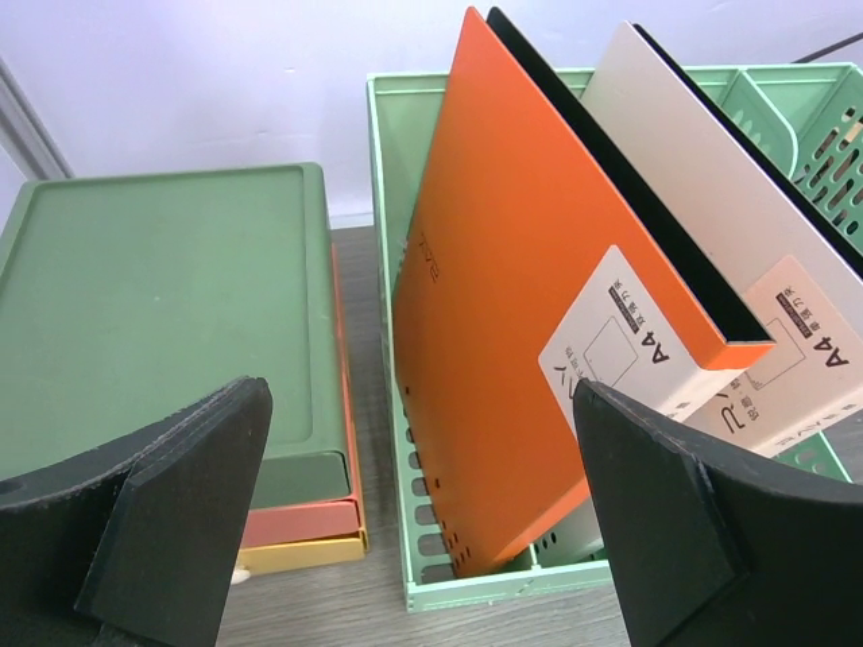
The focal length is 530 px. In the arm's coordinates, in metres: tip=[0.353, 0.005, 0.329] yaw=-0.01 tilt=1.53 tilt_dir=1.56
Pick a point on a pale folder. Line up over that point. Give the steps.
Pale folder: pixel (780, 255)
Spot straight below the gripper: (415, 574)
Gap right in the picture: about 0.150 m
Gap up in the picture: about 0.080 m
Picture right, in the arm's axes = (cos(yaw), sin(yaw)) = (cos(-0.01), sin(-0.01)) = (1.000, -0.010)
Picture up, in the arm's axes = (-sin(yaw), cos(yaw)) = (0.010, 1.000)
Move = gap right * picture right + gap up * picture up = 0.150 * (1.000, -0.010) + 0.080 * (0.010, 1.000) = (0.151, 0.079) m
New position = tip + move = (0.353, 0.005) + (0.151, 0.079) = (0.504, 0.084) m
Distance to move = sqrt(0.151^2 + 0.079^2) = 0.170 m
Lined up already (within 0.02 m)? 0.170 >= 0.02, so no
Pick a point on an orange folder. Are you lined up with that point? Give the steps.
Orange folder: pixel (549, 275)
Spot straight below the gripper: (415, 574)
Gap right in the picture: about 0.058 m
Gap up in the picture: about 0.088 m
Picture right, in the arm's axes = (cos(yaw), sin(yaw)) = (cos(-0.01), sin(-0.01)) = (1.000, -0.010)
Picture up, in the arm's axes = (-sin(yaw), cos(yaw)) = (0.010, 1.000)
Move = gap right * picture right + gap up * picture up = 0.058 * (1.000, -0.010) + 0.088 * (0.010, 1.000) = (0.059, 0.087) m
New position = tip + move = (0.353, 0.005) + (0.059, 0.087) = (0.412, 0.092) m
Distance to move = sqrt(0.059^2 + 0.087^2) = 0.105 m
Lined up (within 0.02 m)? 0.105 >= 0.02, so no
